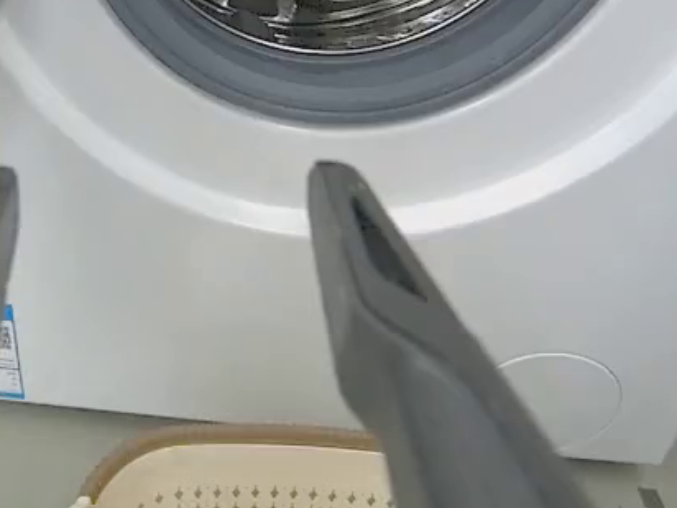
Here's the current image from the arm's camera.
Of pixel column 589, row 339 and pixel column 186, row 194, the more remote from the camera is pixel column 589, row 339.
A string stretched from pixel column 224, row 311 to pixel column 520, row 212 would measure 21.9 cm.
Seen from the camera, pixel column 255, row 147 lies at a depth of 53.8 cm.
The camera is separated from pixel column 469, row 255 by 57.7 cm.
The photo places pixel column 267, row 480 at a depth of 54.9 cm.
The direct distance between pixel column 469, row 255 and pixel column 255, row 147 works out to 16.3 cm.
